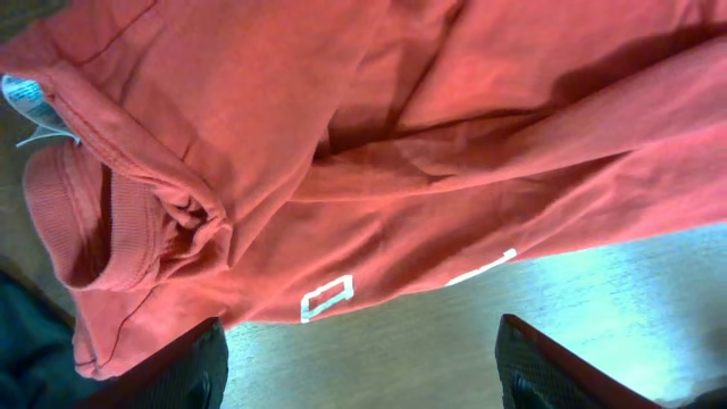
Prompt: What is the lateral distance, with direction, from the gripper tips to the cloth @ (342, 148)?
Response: Left by 12 millimetres

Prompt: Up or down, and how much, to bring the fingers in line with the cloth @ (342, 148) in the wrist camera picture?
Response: Up by 8 millimetres

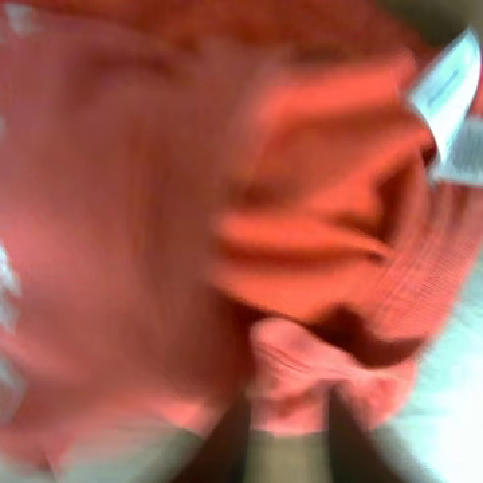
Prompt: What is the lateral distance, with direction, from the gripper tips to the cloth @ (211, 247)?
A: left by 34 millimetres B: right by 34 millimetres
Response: A

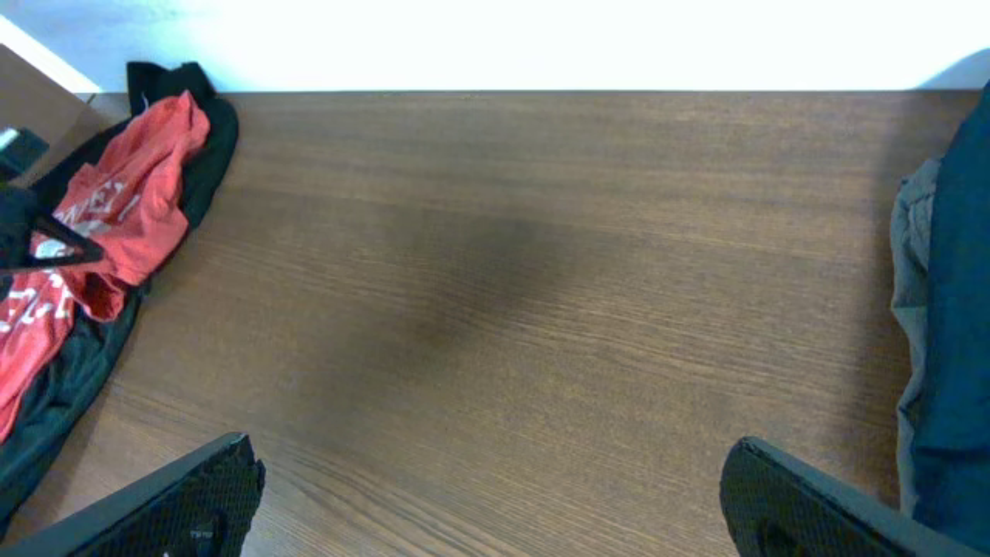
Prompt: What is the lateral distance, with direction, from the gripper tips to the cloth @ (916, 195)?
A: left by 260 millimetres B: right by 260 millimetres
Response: B

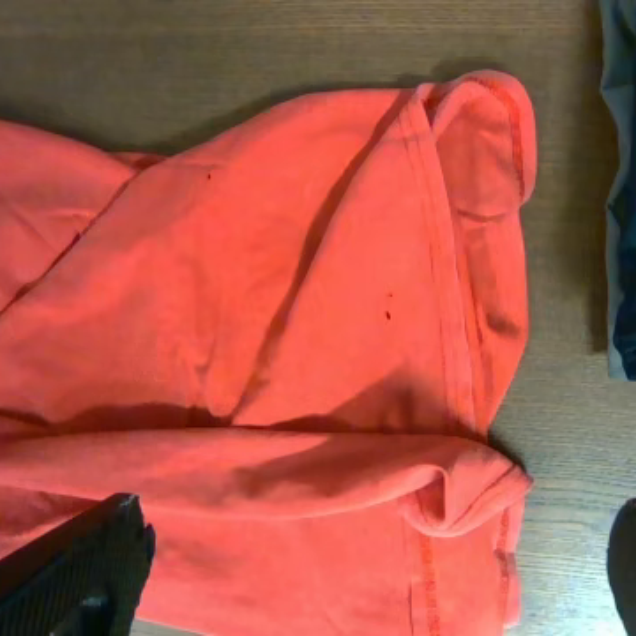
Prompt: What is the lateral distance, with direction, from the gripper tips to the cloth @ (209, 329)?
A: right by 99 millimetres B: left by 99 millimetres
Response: B

